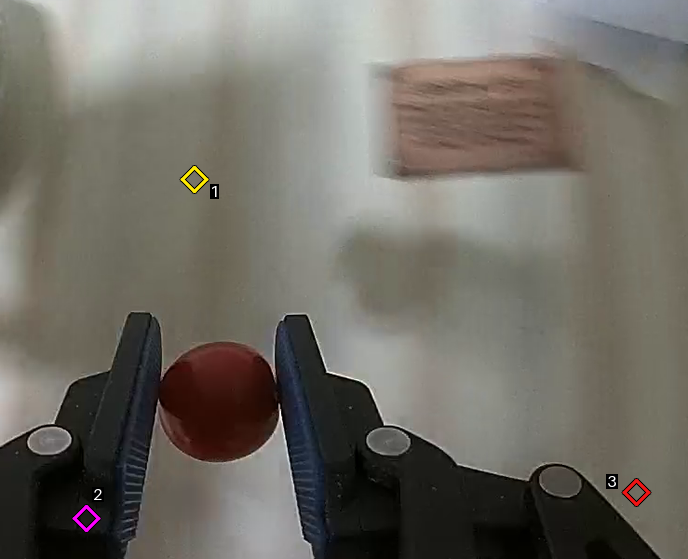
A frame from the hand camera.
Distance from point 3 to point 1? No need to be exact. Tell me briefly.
~8 inches

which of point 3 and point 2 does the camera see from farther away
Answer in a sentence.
The more distant is point 3.

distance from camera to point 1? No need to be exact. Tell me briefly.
About 9 inches from the camera.

